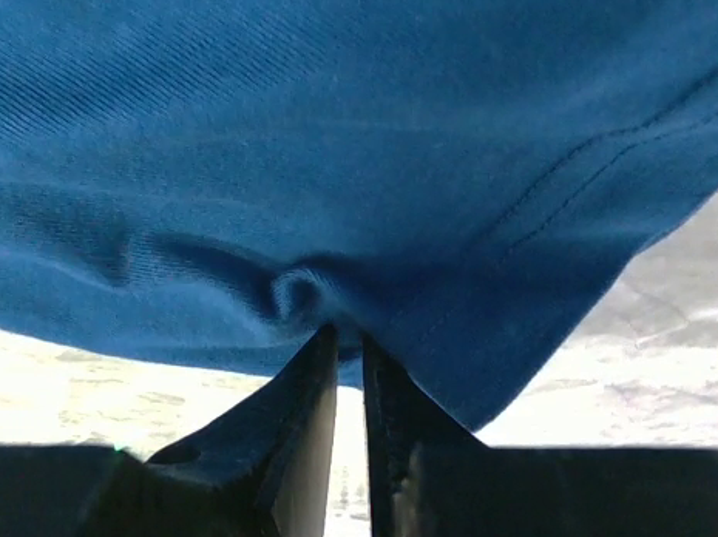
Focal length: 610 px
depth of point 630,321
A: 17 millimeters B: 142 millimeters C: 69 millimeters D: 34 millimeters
B
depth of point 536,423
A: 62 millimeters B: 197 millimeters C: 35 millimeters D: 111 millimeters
B
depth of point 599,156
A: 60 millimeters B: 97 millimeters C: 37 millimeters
B
